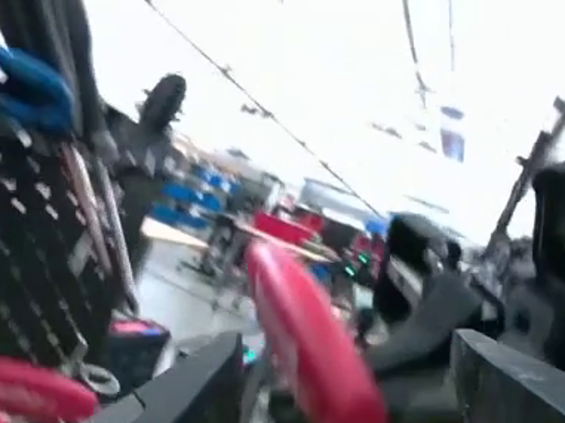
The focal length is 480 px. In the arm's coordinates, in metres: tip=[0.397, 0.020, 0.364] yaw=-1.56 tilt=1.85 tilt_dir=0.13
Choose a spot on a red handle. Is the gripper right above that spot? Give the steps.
Red handle: pixel (307, 349)
Going straight down, the gripper lands at: (339, 389)
Offset right in the picture ≈ -0.010 m
Offset up in the picture ≈ 0.006 m
Picture right, in the arm's axes = (cos(yaw), sin(yaw)) = (cos(-1.56), sin(-1.56)) = (0.011, -1.000)
Picture up, in the arm's axes = (-sin(yaw), cos(yaw)) = (1.000, 0.011)
Move = offset right * picture right + offset up * picture up = -0.010 * (0.011, -1.000) + 0.006 * (1.000, 0.011) = (0.006, 0.010) m
New position = tip + move = (0.397, 0.020) + (0.006, 0.010) = (0.403, 0.030) m
Distance to move = sqrt(0.006^2 + 0.010^2) = 0.012 m
Lined up (within 0.02 m)? 0.012 < 0.02, so yes
